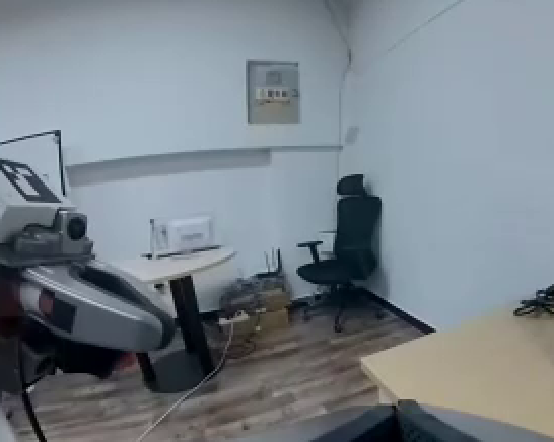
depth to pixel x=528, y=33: 3.1 ft
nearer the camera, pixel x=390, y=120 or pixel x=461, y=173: pixel x=461, y=173
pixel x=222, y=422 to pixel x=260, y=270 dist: 5.1 ft
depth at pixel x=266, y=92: 9.2 ft
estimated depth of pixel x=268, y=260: 9.4 ft
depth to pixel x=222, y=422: 4.8 ft
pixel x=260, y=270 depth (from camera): 9.5 ft
